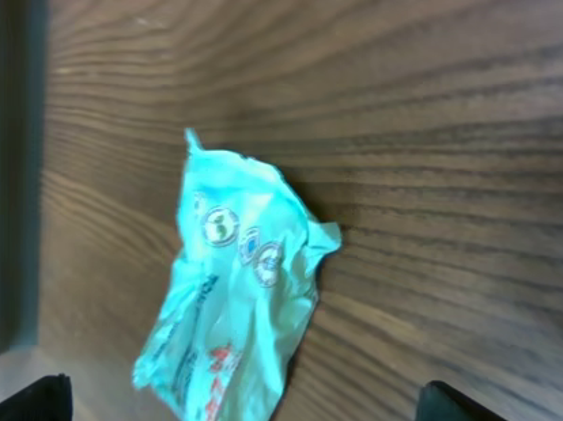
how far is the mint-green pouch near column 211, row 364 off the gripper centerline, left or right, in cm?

1.3 cm to the left

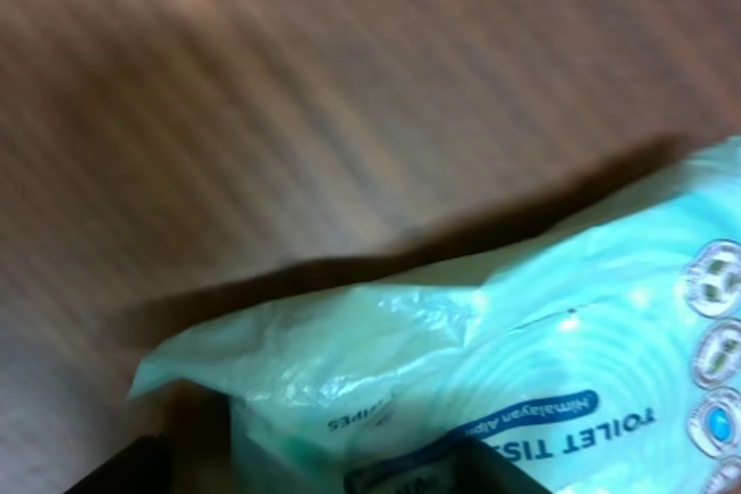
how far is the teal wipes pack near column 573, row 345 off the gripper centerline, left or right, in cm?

4.9 cm to the right

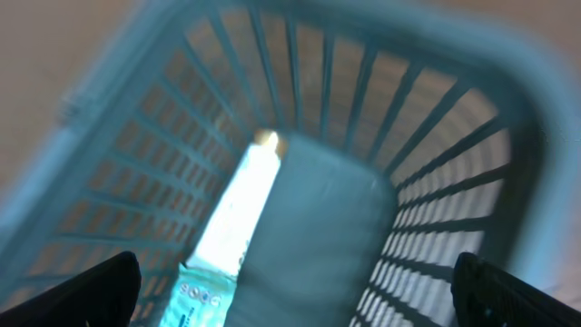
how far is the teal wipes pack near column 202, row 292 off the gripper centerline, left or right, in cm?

12.0 cm to the left

